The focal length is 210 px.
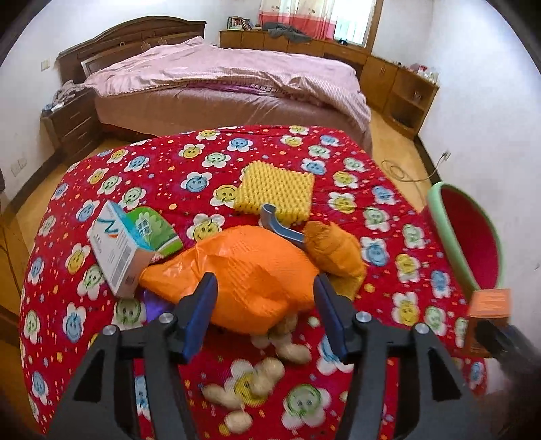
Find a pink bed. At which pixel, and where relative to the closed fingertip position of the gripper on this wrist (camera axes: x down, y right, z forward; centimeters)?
(220,85), offset (-68.4, -22.4, 66.9)

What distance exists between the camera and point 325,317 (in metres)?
0.089

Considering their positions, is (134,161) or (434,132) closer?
(134,161)

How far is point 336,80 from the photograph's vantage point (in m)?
0.736

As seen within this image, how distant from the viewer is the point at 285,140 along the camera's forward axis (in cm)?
32.3

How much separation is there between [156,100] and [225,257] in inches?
45.84

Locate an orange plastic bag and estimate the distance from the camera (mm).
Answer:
(250, 278), 126 mm

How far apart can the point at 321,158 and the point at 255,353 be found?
274mm

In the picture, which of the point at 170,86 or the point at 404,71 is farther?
the point at 404,71

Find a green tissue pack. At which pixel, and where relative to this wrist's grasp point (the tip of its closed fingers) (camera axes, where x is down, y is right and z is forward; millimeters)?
(156, 230), offset (-29, -99, 35)

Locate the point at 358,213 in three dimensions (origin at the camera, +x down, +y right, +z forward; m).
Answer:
(-0.013, 0.110, 0.235)

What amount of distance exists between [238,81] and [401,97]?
7.337 ft

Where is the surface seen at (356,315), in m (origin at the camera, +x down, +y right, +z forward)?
(0.038, 0.036, 0.074)

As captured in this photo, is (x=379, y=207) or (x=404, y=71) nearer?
(x=379, y=207)

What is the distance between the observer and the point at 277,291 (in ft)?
0.407

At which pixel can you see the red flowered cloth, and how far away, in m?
(189, 169), 0.254 m

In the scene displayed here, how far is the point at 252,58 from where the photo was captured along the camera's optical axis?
1236 mm

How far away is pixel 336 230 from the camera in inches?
6.44

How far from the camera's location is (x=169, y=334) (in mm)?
67

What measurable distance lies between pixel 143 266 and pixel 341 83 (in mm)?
970

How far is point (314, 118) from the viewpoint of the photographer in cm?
74.0

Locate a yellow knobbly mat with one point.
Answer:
[277,190]
